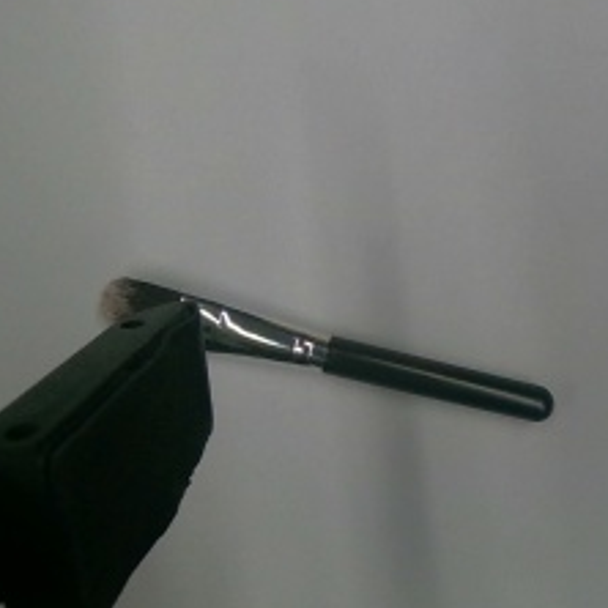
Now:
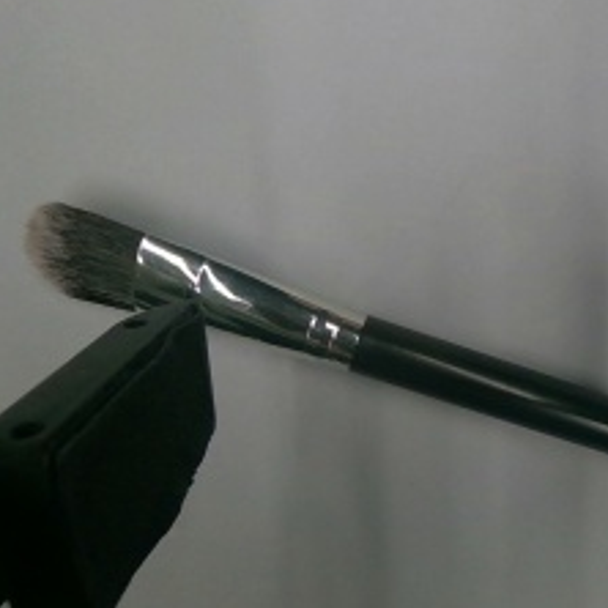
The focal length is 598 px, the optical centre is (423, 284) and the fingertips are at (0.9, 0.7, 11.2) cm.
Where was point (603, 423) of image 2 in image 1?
[487, 386]
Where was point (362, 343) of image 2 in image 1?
[331, 353]
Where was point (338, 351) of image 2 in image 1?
[314, 359]
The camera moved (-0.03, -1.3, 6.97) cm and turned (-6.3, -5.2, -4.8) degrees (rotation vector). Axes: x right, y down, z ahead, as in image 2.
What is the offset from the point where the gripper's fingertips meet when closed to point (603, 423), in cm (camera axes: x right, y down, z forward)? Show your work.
Same point in image 1: (487, 386)
Lens distortion: small
With the camera's turn undone = (487, 386) rotated by (6.3, 5.2, 4.8) degrees = (535, 327)
Disparity in y = 327 - 423 = -96 px
Pixels from centre = 327 - 284 = 43 px
Depth = (focal length * move down - pixels from centre * move ahead) / disparity = (598 * (-1.3) - 43 * 6.97) / (-96) = (-777.4 - 299.71) / (-96) = -1077.11 / (-96) = 11.2 cm
Right of the camera = (x - centre x) * depth / focal length = (603 - 423) * 11.2 / 598 = 3.4 cm
Down from the camera = (y - centre y) * depth / focal length = (423 - 284) * 11.2 / 598 = 2.6 cm
Offset = (right, down, depth) - fingertips = (3.4, 2.6, 11.2) - (0.9, 0.7, 11.2) = (2.5, 1.9, 0.0) cm
Between the fingers? no
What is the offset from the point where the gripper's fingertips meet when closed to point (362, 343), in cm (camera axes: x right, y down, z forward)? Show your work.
Same point in image 1: (331, 353)
Lens distortion: small
With the camera's turn undone = (331, 353) rotated by (6.3, 5.2, 4.8) degrees = (384, 281)
Disparity in y = 281 - 343 = -62 px
Pixels from centre = 281 - 284 = -3 px
Depth = (focal length * move down - pixels from centre * move ahead) / disparity = (598 * (-1.3) - (-3) * 6.97) / (-62) = (-777.4 - (-20.91)) / (-62) = -756.49 / (-62) = 12.2 cm
Right of the camera = (x - centre x) * depth / focal length = (362 - 423) * 12.2 / 598 = -1.2 cm
Down from the camera = (y - centre y) * depth / focal length = (343 - 284) * 12.2 / 598 = 1.2 cm
Offset = (right, down, depth) - fingertips = (-1.2, 1.2, 12.2) - (0.9, 0.7, 11.2) = (-2.1, 0.5, 1.0) cm
Between the fingers? maybe
